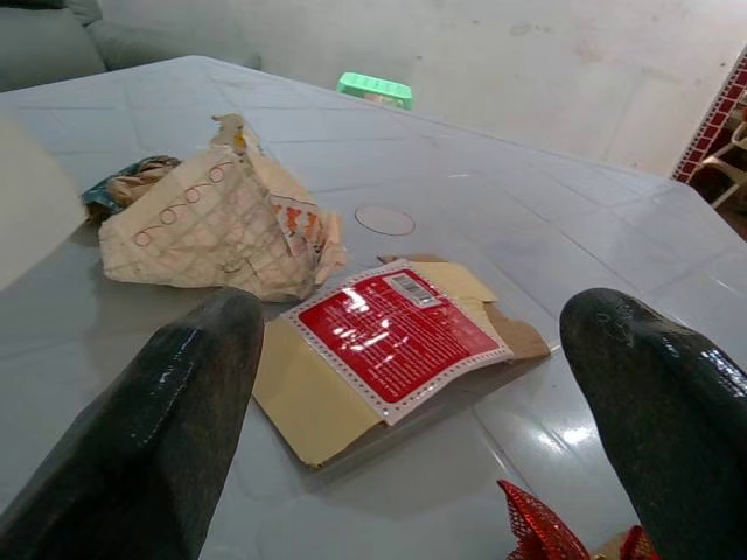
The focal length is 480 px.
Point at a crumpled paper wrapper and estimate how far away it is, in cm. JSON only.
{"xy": [216, 233], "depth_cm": 23.3}
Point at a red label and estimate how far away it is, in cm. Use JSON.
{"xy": [385, 333], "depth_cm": 22.6}
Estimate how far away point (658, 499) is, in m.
0.073
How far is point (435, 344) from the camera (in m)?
0.224
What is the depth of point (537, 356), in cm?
25.2
